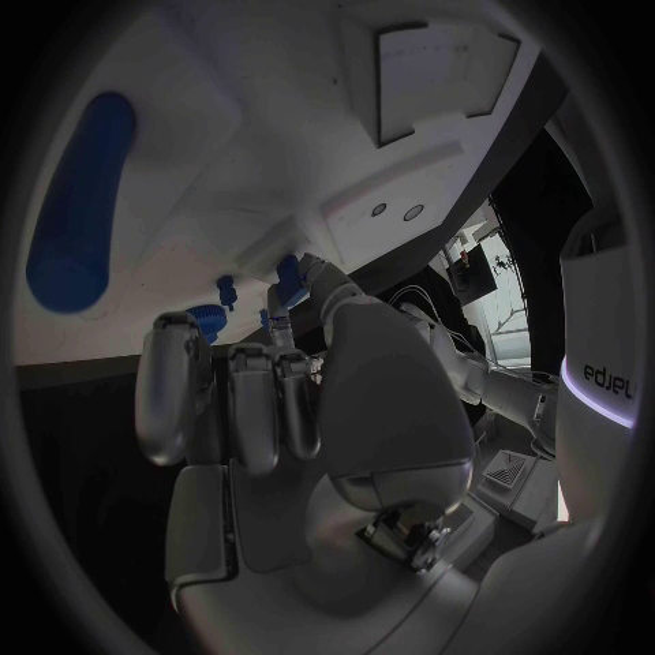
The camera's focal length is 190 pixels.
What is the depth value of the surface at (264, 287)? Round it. I'd say 7 in.
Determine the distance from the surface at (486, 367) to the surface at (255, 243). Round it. The distance is about 25 in.
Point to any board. (246, 137)
